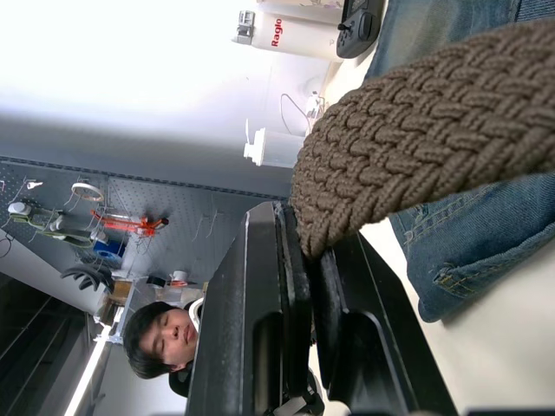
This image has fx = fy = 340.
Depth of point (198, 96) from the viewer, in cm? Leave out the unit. 85.1
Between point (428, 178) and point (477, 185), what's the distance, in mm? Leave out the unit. 9
